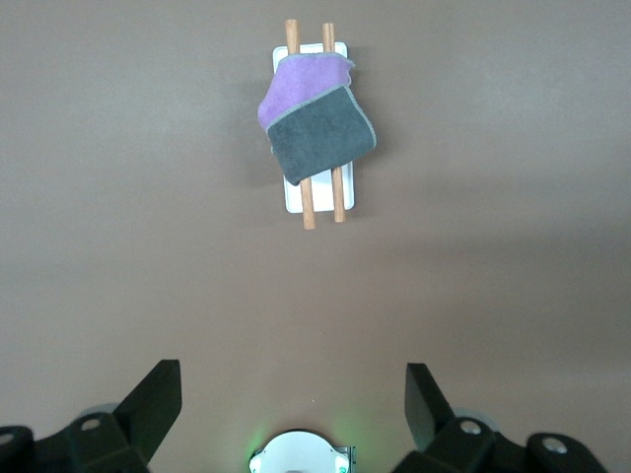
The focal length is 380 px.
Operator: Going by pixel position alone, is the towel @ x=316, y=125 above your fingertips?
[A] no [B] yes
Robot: B
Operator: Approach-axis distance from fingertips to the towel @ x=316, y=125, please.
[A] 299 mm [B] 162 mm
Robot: A
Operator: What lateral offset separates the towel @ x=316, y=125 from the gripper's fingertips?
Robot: right: 8 mm
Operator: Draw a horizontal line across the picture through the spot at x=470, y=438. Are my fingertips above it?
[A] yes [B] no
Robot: A
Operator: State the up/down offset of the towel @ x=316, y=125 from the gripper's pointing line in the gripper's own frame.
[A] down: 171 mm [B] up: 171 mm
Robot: B
